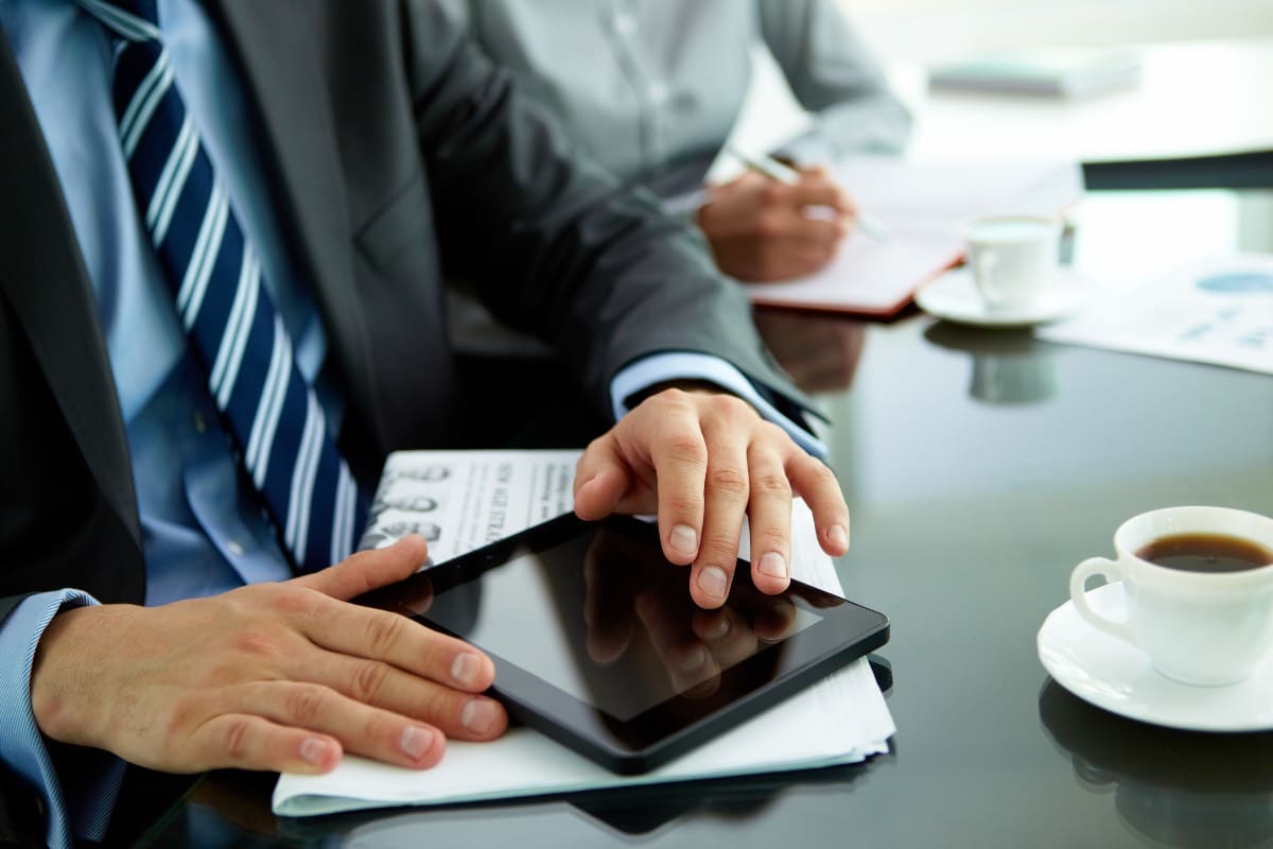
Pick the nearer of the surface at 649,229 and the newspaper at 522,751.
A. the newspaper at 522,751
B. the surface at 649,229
A.
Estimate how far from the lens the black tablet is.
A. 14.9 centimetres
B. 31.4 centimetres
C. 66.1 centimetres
C.
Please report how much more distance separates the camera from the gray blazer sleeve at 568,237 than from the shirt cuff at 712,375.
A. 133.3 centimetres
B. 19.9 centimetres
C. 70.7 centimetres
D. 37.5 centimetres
B.
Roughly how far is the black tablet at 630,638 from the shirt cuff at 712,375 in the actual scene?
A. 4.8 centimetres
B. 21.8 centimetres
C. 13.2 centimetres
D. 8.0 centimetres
B.
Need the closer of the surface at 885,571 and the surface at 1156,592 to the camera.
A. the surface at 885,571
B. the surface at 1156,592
B.
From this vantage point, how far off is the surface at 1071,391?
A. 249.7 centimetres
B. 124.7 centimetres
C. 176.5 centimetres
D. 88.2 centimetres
D.
